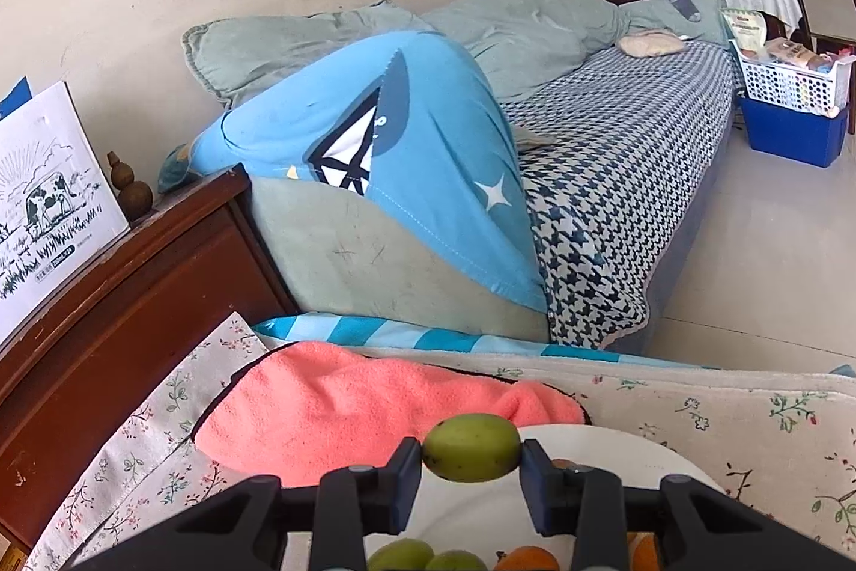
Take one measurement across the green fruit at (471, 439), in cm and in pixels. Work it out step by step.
Physical size ≈ 2.2 cm
Endpoints: (471, 413), (471, 482)
Size in pixels = 482 − 413 = 69 px
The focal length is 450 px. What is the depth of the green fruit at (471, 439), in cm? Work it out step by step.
Distance = focal length × physical size ÷ size in pixels = 450 × 2.2 ÷ 69 = 14.3 cm
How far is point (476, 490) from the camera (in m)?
0.23
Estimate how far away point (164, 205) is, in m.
0.41
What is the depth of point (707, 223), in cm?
95.5
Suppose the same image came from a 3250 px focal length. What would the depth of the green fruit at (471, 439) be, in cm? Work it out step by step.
Distance = focal length × physical size ÷ size in pixels = 3250 × 2.2 ÷ 69 = 103.6 cm
